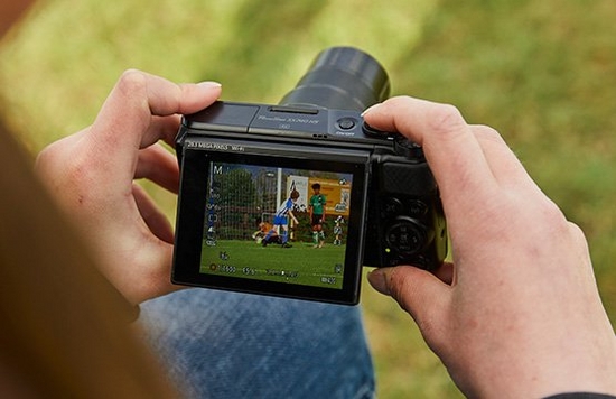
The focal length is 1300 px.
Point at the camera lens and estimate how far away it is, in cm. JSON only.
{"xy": [341, 82], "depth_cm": 62.1}
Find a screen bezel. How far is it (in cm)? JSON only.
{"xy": [266, 159], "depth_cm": 52.5}
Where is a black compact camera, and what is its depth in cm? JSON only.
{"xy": [304, 191], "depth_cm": 52.7}
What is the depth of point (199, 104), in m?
0.54
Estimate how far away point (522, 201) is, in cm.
48.2
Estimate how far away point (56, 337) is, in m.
0.29
